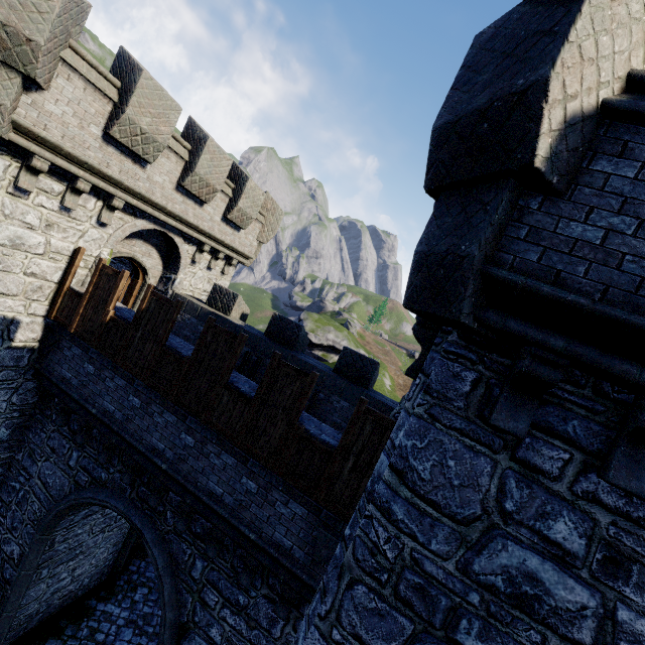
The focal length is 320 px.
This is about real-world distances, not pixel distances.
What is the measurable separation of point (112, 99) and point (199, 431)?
27.9 feet

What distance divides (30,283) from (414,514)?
1069 cm

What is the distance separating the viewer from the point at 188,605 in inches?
303

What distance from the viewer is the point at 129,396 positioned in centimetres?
833

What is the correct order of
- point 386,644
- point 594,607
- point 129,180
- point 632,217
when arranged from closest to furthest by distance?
1. point 632,217
2. point 594,607
3. point 386,644
4. point 129,180

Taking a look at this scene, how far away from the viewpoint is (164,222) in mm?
11016

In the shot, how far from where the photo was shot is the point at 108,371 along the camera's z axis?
865cm

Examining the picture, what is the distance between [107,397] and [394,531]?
8.24m

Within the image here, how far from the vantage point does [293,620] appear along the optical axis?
22.7 ft

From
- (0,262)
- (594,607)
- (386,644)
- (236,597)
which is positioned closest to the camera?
(594,607)

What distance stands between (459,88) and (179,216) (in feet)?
33.1

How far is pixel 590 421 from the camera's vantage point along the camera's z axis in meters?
3.05

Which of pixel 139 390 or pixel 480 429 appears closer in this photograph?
pixel 480 429

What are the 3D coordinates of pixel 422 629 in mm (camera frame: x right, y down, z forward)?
(1021, 3126, 3285)

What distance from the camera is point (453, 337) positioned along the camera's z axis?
11.8ft

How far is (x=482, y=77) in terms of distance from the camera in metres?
3.25

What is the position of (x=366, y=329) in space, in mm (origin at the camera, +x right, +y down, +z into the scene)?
(10170, 1520, 74812)

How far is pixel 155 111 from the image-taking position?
340 inches

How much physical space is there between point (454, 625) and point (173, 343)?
784 cm

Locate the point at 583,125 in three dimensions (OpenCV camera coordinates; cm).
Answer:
(224, -170, 278)

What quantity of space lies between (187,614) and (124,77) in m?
13.3

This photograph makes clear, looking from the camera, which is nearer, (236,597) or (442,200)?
(442,200)

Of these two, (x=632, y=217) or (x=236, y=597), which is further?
(x=236, y=597)
